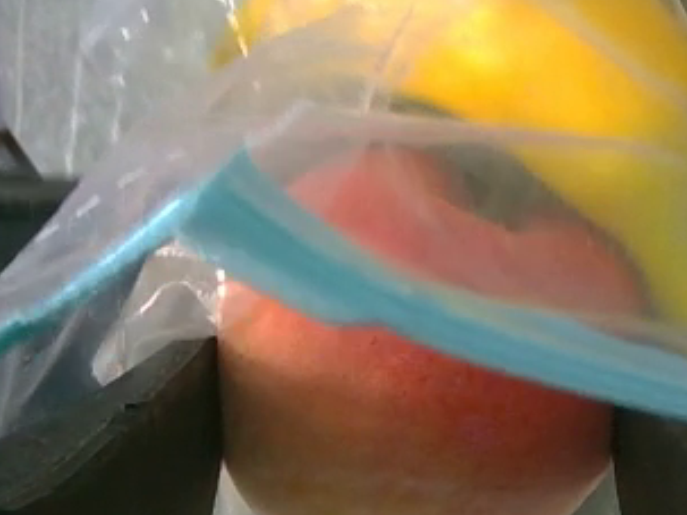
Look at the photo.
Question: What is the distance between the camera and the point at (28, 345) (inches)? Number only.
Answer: 6.9

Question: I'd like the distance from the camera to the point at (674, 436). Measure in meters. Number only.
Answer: 0.100

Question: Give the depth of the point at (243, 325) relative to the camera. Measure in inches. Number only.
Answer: 5.3

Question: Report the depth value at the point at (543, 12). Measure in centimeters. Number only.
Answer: 13.6

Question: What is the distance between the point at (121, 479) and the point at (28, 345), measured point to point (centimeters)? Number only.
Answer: 8.1

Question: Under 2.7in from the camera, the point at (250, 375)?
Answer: no

